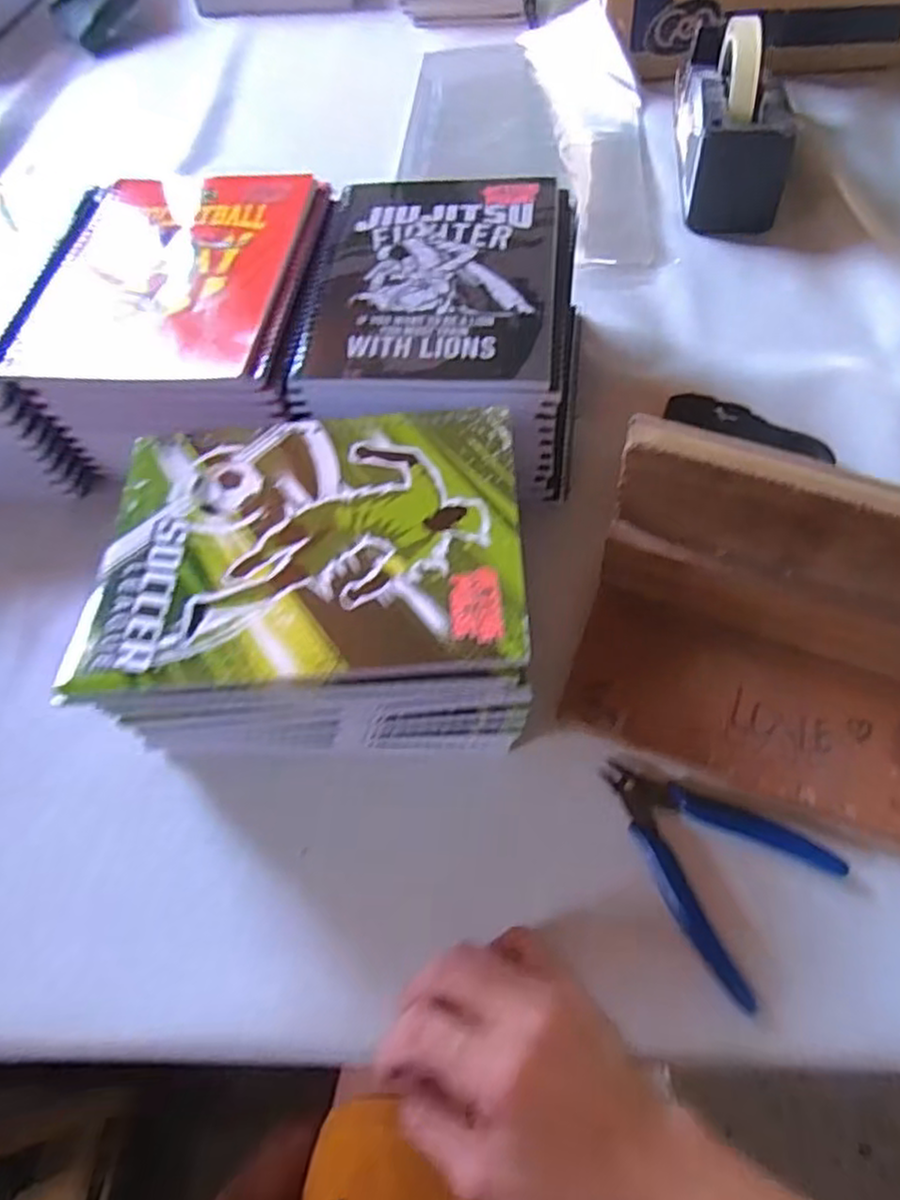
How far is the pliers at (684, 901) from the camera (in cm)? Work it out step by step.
Opposite edges: (610, 761), (753, 1015)
True size across the line of sight ≈ 15.1 cm
Size in pixels = √((753 - 610)² + (1015 - 761)²) = 291 px
Focal length ≈ 700 px
Distance from the camera = focal length · true size / size in pixels = 700 · 15.1 / 291 = 36.3 cm
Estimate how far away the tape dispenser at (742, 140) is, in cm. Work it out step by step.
Opposite edges: (732, 14), (747, 237)
True size across the line of sight ≈ 20.0 cm
Size in pixels = √((747 - 732)² + (237 - 14)²) = 224 px
Distance from the camera = focal length · true size / size in pixels = 700 · 20.0 / 224 = 62.5 cm
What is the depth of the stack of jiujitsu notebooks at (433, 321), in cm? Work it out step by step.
Opposite edges: (522, 178), (524, 501)
True size across the line of sight ≈ 22.6 cm
Size in pixels = √((524 - 522)² + (501 - 178)²) = 323 px
Distance from the camera = focal length · true size / size in pixels = 700 · 22.6 / 323 = 49.0 cm
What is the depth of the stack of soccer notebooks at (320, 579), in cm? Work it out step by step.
Opposite edges: (65, 651), (531, 651)
True size across the line of sight ≈ 25.4 cm
Size in pixels = 531 - 65 = 466 px
Distance from the camera = focal length · true size / size in pixels = 700 · 25.4 / 466 = 38.2 cm
